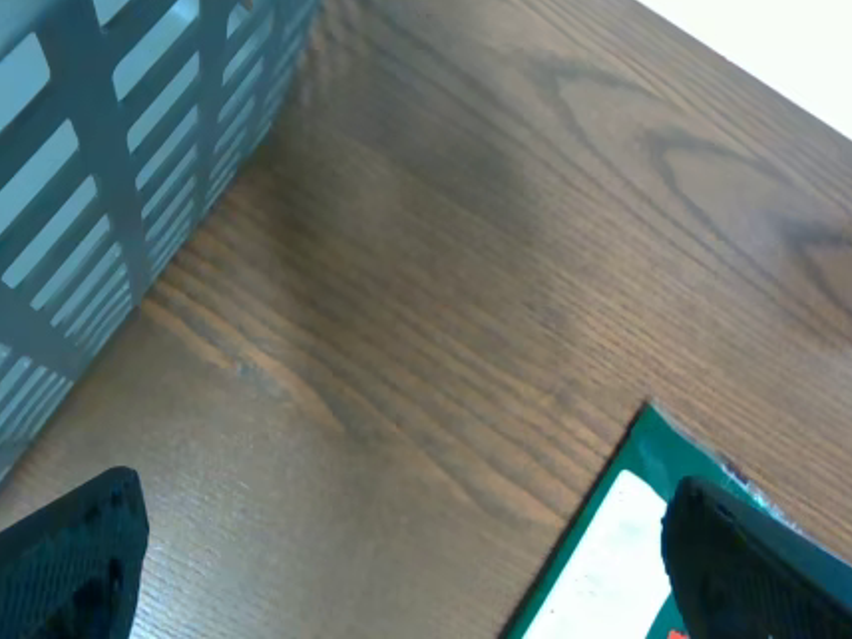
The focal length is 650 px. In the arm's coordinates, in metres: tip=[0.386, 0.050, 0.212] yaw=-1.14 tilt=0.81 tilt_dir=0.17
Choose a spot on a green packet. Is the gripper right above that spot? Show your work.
Green packet: at (598, 596)
Where the gripper would land: (267, 496)
Gap right in the image ≈ 0.165 m
Gap up in the image ≈ -0.046 m
Image right, in the arm's axes = (cos(yaw), sin(yaw)) = (cos(-1.14), sin(-1.14)) = (0.418, -0.909)
Image up, in the arm's axes = (-sin(yaw), cos(yaw)) = (0.909, 0.418)
Move = gap right × image right + gap up × image up = 0.165 × (0.418, -0.909) + (-0.046) × (0.909, 0.418) = (0.027, -0.169) m
New position = tip + move = (0.386, 0.050) + (0.027, -0.169) = (0.413, -0.119) m
Distance to move = √(0.027² + (-0.169)²) = 0.171 m
Lined up (within 0.02 m)? 0.171 ≥ 0.02, so no
